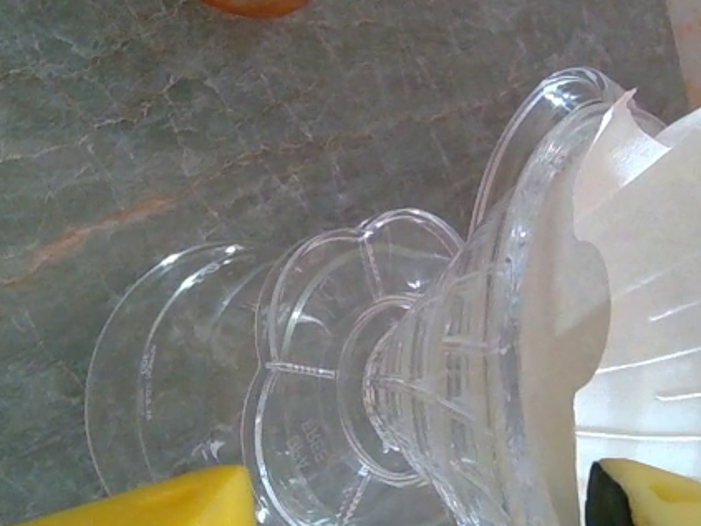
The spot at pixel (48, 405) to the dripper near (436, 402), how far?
150 mm.
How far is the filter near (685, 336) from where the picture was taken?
152 mm.
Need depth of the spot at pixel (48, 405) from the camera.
212 mm.
